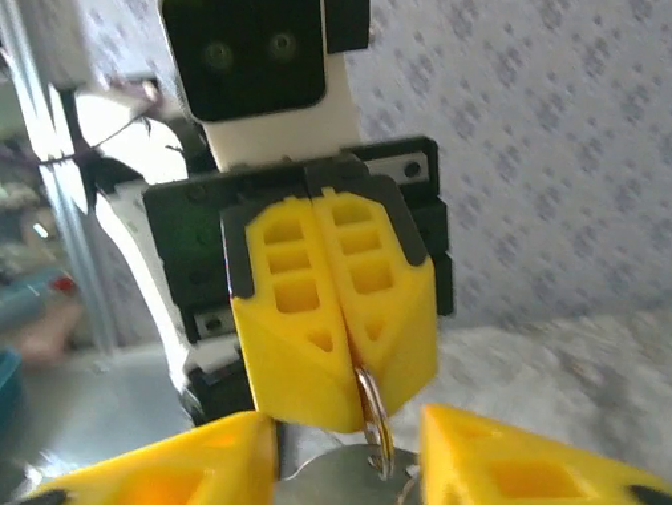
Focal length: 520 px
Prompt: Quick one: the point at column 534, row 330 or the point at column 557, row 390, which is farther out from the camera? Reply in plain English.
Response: My answer is the point at column 534, row 330.

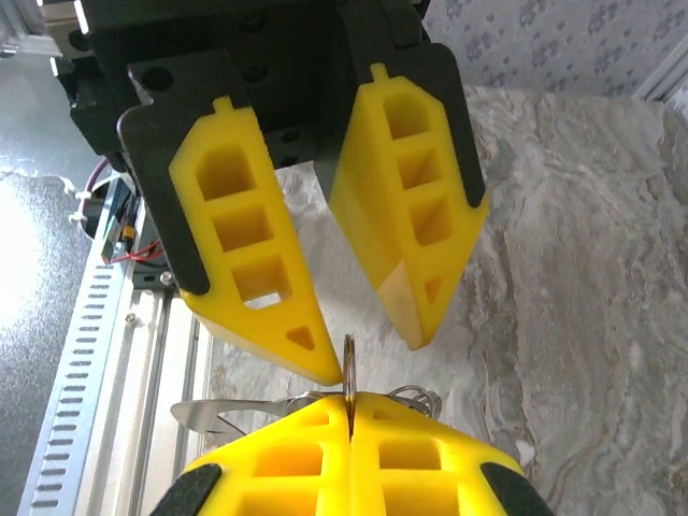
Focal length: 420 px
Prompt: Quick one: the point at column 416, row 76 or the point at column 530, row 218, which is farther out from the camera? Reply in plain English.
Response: My answer is the point at column 530, row 218.

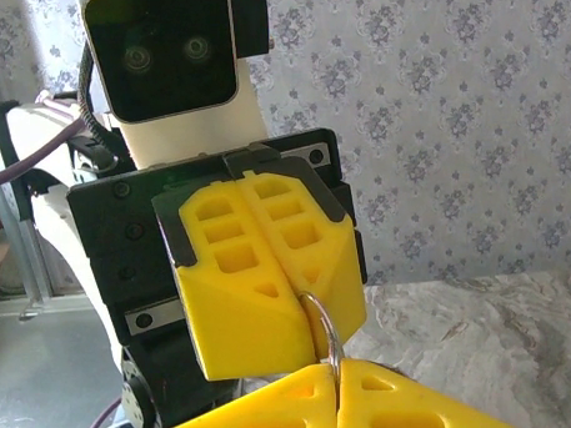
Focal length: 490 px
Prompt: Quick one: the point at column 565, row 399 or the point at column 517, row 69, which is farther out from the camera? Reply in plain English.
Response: My answer is the point at column 517, row 69.

